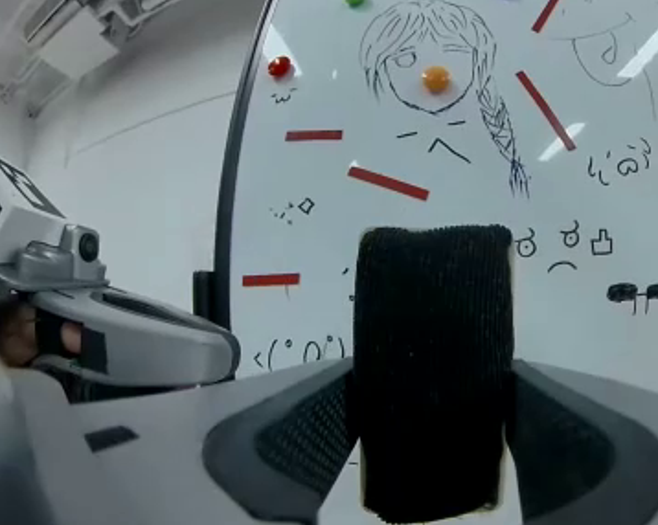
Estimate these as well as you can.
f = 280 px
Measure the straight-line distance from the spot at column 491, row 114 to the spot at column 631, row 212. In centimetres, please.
17.8 cm

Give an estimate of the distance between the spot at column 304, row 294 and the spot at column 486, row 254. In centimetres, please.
20.7 cm

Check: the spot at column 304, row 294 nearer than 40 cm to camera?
Yes

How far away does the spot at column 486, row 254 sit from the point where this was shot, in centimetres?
8.4 cm

